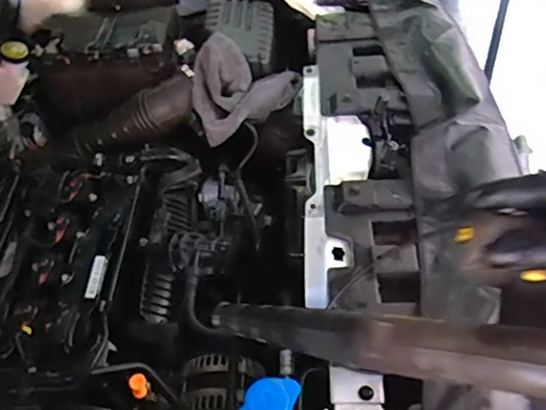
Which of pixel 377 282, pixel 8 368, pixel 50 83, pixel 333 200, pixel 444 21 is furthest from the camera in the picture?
pixel 50 83

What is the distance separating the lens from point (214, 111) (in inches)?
40.90

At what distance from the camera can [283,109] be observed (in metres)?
1.09

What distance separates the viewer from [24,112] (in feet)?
4.13

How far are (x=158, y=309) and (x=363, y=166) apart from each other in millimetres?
385

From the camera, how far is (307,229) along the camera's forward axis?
847 mm

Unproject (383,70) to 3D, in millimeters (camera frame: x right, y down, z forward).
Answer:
(204, -248, 1019)

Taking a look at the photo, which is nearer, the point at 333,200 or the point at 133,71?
the point at 333,200

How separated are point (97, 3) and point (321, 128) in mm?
639

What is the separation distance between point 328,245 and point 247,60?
18.78 inches

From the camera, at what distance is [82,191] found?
99.6 cm

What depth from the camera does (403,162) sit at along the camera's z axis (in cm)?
85.9

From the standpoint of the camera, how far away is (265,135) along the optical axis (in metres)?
1.10

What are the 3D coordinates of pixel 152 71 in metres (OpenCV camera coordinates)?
(-0.251, -0.278, 1.151)

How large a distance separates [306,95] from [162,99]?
28.0 cm

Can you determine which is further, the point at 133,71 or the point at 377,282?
the point at 133,71

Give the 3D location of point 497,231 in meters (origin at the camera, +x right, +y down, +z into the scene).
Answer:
(0.141, 0.017, 0.346)

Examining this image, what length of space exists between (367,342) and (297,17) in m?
0.95

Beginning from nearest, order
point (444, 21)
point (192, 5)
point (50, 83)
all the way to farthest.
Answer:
point (444, 21)
point (50, 83)
point (192, 5)

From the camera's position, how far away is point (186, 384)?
859mm

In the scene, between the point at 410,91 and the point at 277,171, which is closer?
the point at 410,91

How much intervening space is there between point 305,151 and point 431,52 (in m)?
0.29

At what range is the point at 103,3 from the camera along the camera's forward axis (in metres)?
1.25
